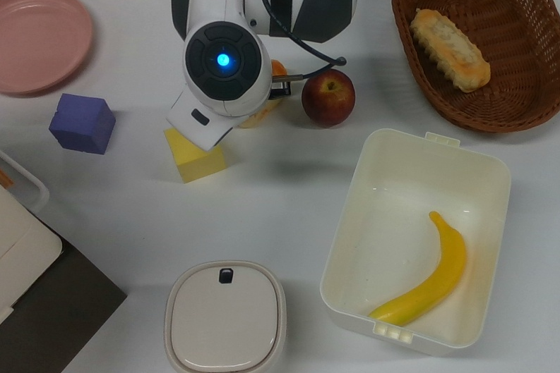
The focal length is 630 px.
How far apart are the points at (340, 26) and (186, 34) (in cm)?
15.5
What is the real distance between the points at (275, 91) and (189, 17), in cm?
25.1
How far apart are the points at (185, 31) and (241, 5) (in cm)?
6.4
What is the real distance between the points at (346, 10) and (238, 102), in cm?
14.5
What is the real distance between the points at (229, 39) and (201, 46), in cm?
2.6
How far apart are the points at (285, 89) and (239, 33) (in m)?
0.27
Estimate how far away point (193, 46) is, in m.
0.57
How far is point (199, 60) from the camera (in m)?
0.57
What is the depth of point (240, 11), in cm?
58.5
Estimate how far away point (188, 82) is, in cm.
58.5
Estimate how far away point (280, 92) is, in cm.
84.3
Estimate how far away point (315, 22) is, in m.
0.62
